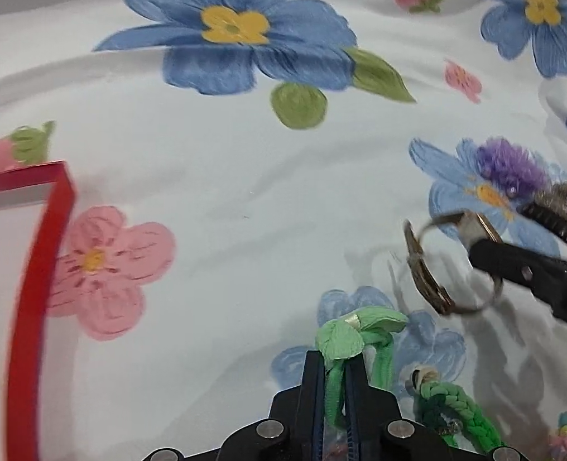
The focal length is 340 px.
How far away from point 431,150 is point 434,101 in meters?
0.116

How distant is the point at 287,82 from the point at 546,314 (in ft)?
0.936

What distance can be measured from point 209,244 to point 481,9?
567 mm

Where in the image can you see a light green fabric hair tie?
(357, 335)

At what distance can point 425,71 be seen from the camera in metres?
0.380

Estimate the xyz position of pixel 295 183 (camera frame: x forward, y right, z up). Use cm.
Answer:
(21.8, 0.7, 3.0)

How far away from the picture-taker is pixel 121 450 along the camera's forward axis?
0.113 meters

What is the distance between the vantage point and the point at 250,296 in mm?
169

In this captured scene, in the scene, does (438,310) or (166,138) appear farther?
(166,138)

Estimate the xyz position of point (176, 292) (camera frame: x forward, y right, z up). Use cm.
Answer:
(16.4, -5.4, -2.9)

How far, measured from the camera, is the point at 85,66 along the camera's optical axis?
24.2 centimetres

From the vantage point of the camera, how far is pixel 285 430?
7.2cm

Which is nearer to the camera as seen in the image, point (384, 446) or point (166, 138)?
point (384, 446)

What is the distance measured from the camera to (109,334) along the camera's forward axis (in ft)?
0.476

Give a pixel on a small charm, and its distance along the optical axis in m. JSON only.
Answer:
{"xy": [565, 452], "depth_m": 0.124}

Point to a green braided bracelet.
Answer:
[452,413]

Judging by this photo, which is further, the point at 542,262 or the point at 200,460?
the point at 542,262

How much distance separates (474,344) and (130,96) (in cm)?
30.1

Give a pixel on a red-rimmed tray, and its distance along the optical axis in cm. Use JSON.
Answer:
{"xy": [38, 310], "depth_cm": 13.5}

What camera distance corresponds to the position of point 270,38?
13.17 inches

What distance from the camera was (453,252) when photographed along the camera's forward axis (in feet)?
0.689
